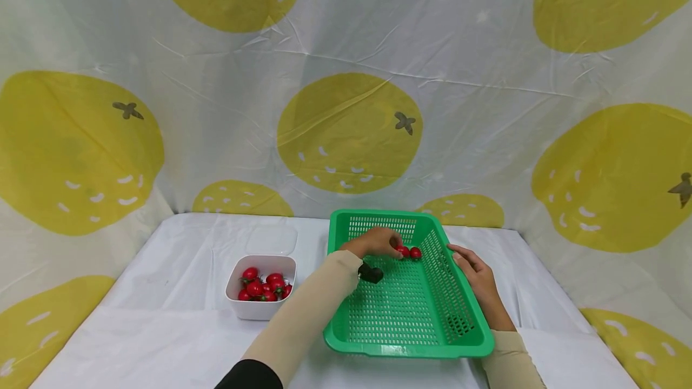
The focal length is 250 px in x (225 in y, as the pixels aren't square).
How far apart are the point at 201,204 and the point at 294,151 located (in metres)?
0.33

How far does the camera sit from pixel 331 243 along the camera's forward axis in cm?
54.9

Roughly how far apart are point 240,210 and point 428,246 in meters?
0.52

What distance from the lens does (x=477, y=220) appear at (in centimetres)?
73.2

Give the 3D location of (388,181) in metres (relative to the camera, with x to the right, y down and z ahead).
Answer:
(0.125, -0.035, 0.654)

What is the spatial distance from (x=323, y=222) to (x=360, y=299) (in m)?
0.27

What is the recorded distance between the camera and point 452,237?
0.71m

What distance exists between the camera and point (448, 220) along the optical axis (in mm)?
738

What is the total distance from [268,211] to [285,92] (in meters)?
0.38

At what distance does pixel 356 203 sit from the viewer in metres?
0.70

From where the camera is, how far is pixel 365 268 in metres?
0.46

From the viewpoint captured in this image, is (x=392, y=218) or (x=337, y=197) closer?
(x=392, y=218)

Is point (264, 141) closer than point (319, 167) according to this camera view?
Yes

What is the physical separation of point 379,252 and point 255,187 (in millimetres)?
376

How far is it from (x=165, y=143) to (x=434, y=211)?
28.06 inches

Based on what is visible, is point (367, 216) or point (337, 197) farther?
point (337, 197)

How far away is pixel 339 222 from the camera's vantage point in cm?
59.9

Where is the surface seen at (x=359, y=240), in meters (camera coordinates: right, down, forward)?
(0.038, 0.099, 0.481)

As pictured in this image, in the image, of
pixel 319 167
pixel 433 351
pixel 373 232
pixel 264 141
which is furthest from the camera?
pixel 319 167

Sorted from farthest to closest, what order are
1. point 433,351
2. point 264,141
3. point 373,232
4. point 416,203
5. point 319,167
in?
point 416,203, point 319,167, point 264,141, point 373,232, point 433,351

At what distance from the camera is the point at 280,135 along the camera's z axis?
566 millimetres

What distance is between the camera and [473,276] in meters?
0.48

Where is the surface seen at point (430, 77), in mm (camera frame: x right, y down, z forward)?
(174, -251, 489)
